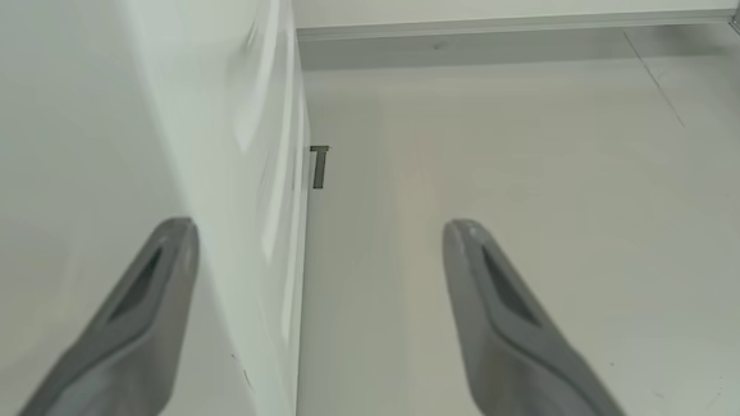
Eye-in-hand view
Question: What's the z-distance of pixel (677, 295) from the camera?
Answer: 58.9 cm

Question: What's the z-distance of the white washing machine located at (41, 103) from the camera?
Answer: 21.5 cm

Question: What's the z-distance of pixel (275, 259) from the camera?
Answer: 45.9 cm

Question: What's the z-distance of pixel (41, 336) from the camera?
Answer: 29.9 cm

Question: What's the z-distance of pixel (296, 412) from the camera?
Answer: 50.6 cm

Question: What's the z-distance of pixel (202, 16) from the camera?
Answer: 29.8 cm

